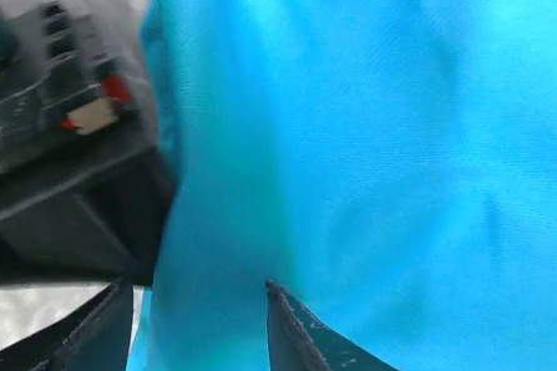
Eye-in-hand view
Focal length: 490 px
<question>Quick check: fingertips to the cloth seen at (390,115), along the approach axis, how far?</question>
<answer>6.2 cm</answer>
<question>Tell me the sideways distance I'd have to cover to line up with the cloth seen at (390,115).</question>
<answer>right by 6.6 cm</answer>
